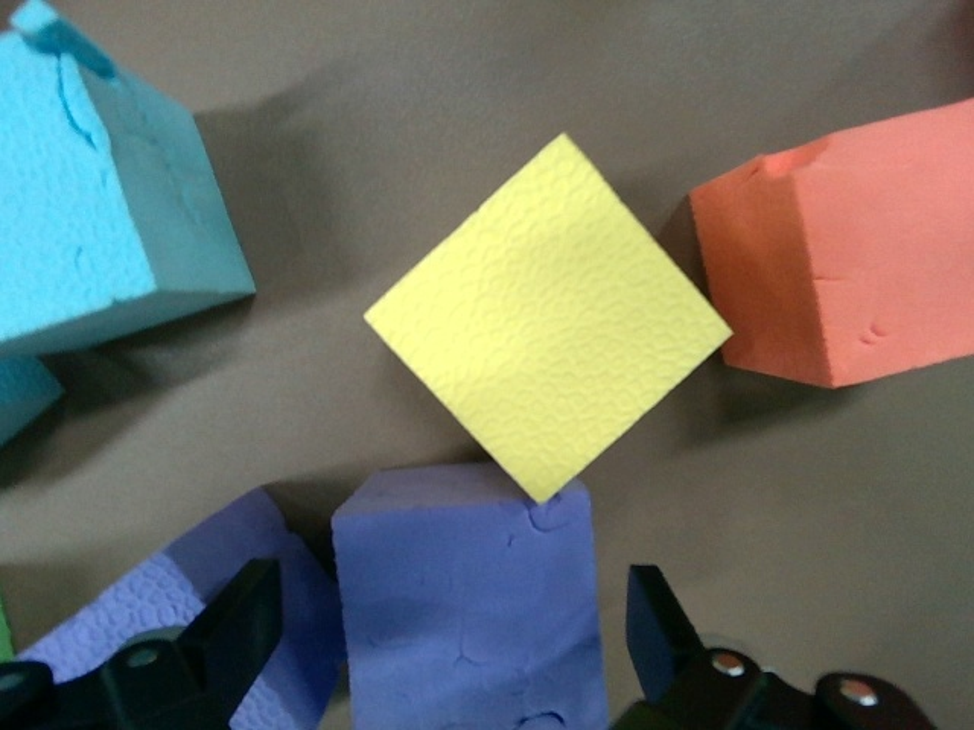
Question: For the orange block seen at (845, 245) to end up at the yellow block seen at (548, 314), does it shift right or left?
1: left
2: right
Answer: 1

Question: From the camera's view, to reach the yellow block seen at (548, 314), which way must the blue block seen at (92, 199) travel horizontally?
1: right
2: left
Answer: 1

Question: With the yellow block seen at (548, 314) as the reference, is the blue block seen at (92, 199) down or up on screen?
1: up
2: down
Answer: 1

